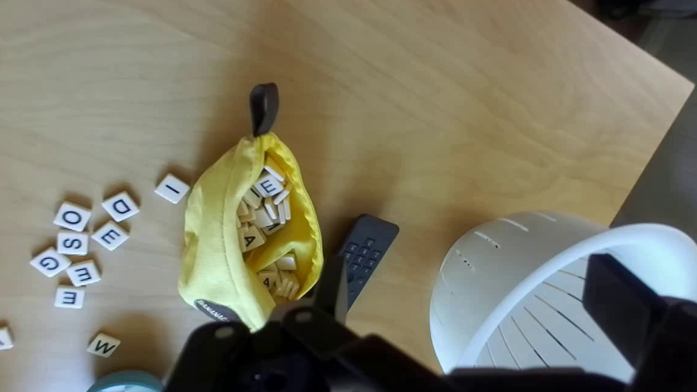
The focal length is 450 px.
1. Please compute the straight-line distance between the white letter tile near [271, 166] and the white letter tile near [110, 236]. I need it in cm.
About 13.6 centimetres
